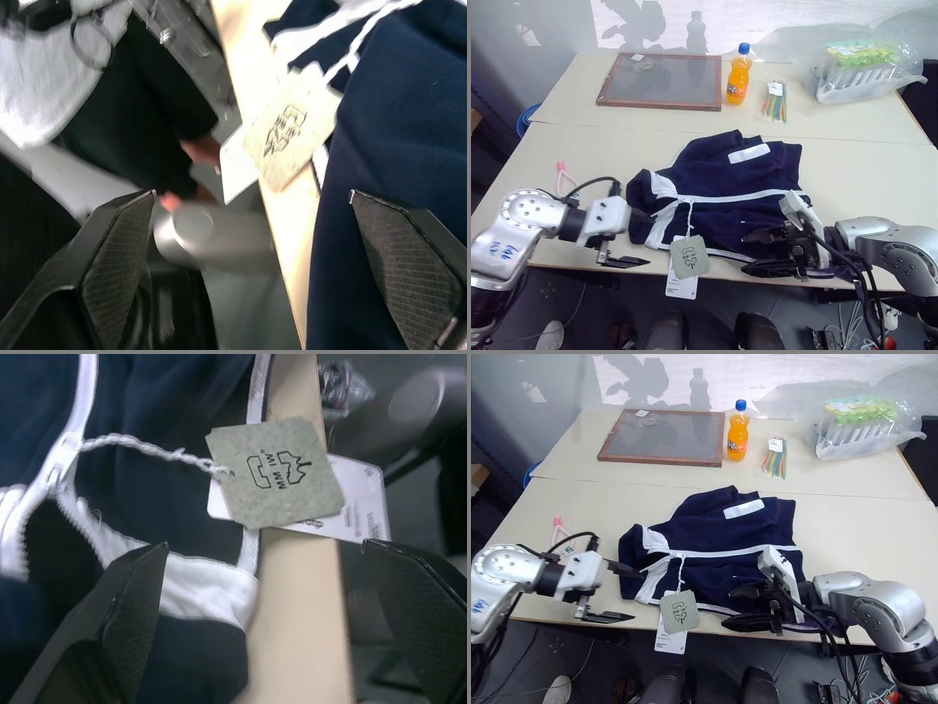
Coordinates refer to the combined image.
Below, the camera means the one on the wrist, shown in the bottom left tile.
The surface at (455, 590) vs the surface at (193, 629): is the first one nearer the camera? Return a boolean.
True
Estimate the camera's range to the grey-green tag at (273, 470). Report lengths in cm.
Roughly 19.2 centimetres
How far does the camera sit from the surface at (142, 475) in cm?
Roughly 15.9 centimetres
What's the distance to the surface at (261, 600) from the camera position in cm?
Roughly 16.8 centimetres
